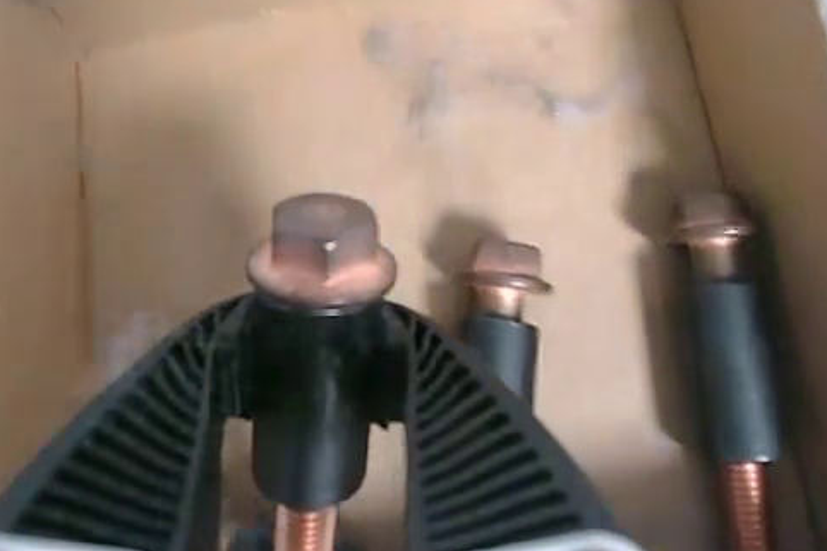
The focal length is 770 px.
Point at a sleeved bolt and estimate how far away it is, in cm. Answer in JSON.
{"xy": [318, 266], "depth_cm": 10.6}
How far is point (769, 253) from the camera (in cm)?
17.0
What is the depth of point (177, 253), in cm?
18.4
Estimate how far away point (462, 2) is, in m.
0.203
